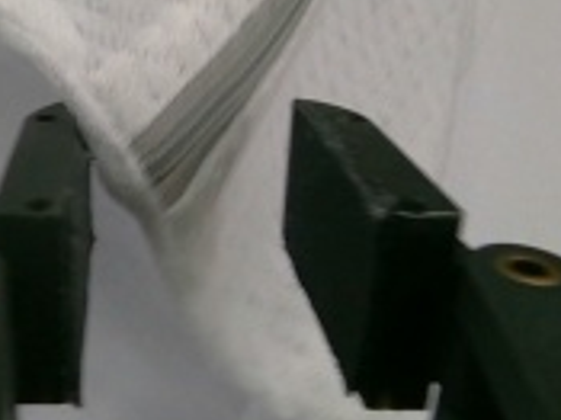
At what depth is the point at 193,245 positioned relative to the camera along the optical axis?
140 millimetres

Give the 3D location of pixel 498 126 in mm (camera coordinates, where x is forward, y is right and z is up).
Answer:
(233, 65, 26)

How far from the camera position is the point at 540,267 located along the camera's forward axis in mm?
80

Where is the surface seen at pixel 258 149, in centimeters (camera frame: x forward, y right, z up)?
(16.5, -0.6, 1.4)

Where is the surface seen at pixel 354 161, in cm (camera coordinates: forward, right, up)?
(8.9, 0.9, 0.6)

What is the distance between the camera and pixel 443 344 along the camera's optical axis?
3.27 inches

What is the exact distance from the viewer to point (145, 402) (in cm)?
13.8

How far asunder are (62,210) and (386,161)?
1.59 inches

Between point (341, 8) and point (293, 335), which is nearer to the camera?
point (293, 335)

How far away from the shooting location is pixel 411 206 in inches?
3.16

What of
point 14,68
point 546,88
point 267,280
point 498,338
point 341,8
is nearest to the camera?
point 498,338

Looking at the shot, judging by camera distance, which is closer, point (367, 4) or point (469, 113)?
point (367, 4)

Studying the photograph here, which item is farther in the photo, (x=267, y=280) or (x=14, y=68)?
(x=267, y=280)

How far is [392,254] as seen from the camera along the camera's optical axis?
0.080m

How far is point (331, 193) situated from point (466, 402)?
0.091 ft

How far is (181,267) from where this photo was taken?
0.454 feet

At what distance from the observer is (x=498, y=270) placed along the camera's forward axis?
78 mm

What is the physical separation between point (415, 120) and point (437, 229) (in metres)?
0.132

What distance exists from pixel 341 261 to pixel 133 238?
0.203ft

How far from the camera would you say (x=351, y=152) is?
9.1cm

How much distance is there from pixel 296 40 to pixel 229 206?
5.5 cm

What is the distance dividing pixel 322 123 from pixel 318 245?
0.017m

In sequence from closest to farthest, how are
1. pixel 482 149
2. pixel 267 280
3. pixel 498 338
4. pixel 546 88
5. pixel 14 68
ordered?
pixel 498 338, pixel 14 68, pixel 267 280, pixel 482 149, pixel 546 88
